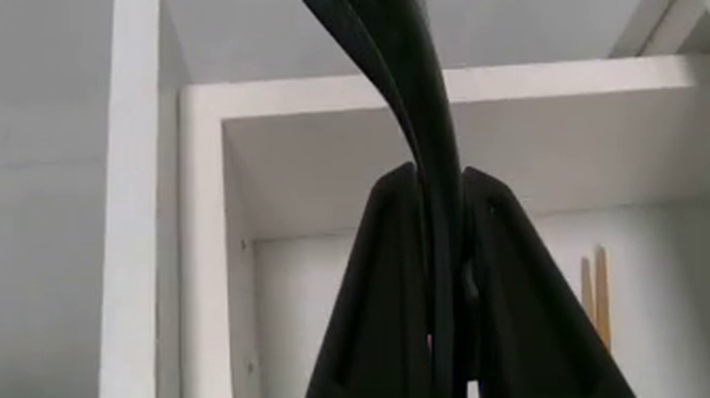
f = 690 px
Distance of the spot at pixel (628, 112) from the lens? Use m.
0.331 m
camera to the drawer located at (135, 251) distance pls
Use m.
0.228 m
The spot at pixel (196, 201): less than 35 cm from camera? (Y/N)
Y
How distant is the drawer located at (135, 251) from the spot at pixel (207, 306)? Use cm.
4.3 cm
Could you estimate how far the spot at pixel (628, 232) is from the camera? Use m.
0.408 m
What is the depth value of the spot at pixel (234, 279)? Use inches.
11.5 in
